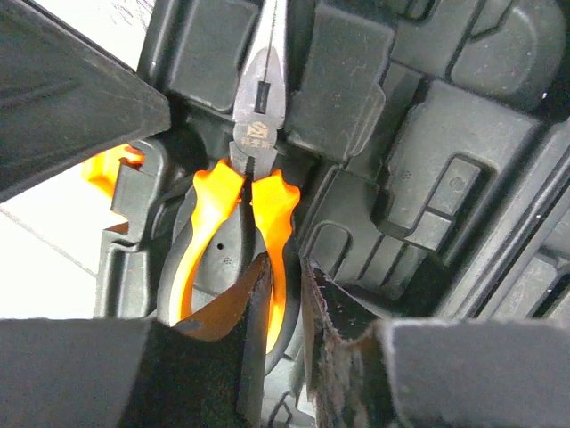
Prompt: What is the distance between the camera and pixel (x=264, y=73) (inches)?
Response: Roughly 4.6 inches.

Prompt: What depth would a depth sensor at the camera report for pixel (x=555, y=368) (inches)?
Response: It's 1.2 inches away.

Prompt: the depth at pixel (x=179, y=212) (inches)?
Response: Maybe 6.4 inches.

Prompt: So how far away from us is pixel (x=152, y=94) in this picture (inches)?
Response: Approximately 4.7 inches.

